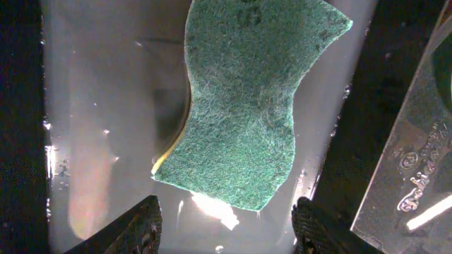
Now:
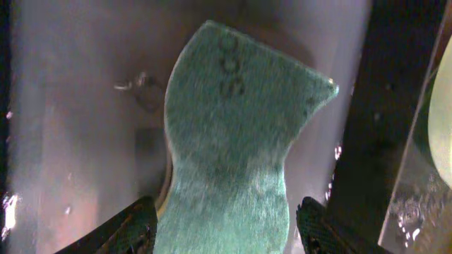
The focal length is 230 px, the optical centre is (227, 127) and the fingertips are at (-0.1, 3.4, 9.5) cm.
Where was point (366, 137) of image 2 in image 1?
[375, 76]
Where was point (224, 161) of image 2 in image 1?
[239, 89]
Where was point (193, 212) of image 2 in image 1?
[209, 135]
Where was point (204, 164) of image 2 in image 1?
[220, 92]
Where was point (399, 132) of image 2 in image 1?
[407, 70]
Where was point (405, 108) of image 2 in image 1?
[417, 43]
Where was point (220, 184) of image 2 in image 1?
[234, 110]
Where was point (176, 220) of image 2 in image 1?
[194, 142]
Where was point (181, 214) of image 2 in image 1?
[198, 136]
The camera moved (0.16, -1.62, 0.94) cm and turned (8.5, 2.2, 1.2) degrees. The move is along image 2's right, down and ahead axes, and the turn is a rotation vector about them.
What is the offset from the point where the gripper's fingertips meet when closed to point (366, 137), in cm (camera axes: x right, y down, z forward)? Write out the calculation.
In image 1: (375, 76)
Lens distortion: small
Corrected for the turn = (375, 76) rotated by (-8.5, -2.2, -1.2) degrees = (359, 109)
Disparity in y = 109 - 137 = -28 px
Pixels from centre = 109 - 127 = -18 px
Depth = (focal length × move down - pixels from centre × move ahead) / disparity = (230 × (-1.62) - (-18) × 0.94) / (-28) = (-372.6 - (-16.92)) / (-28) = -355.68 / (-28) = 12.7 cm
Right of the camera = (x - centre x) × depth / focal length = (366 - 227) × 12.7 / 230 = 7.7 cm
Down from the camera = (y - centre y) × depth / focal length = (137 - 127) × 12.7 / 230 = 0.6 cm
Offset = (right, down, depth) - fingertips = (7.7, 0.6, 12.7) - (-0.1, 3.4, 9.5) = (7.8, -2.8, 3.2) cm
Between the fingers? no
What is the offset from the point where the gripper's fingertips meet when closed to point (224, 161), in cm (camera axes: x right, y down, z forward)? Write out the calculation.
In image 1: (239, 89)
Lens distortion: small
Corrected for the turn = (239, 89) rotated by (-8.5, -2.2, -1.2) degrees = (230, 123)
Disparity in y = 123 - 161 = -38 px
Pixels from centre = 123 - 127 = -4 px
Depth = (focal length × move down - pixels from centre × move ahead) / disparity = (230 × (-1.62) - (-4) × 0.94) / (-38) = (-372.6 - (-3.76)) / (-38) = -368.84 / (-38) = 9.7 cm
Right of the camera = (x - centre x) × depth / focal length = (224 - 227) × 9.7 / 230 = -0.1 cm
Down from the camera = (y - centre y) × depth / focal length = (161 - 127) × 9.7 / 230 = 1.4 cm
Offset = (right, down, depth) - fingertips = (-0.1, 1.4, 9.7) - (-0.1, 3.4, 9.5) = (0.0, -2.0, 0.2) cm
Between the fingers? maybe
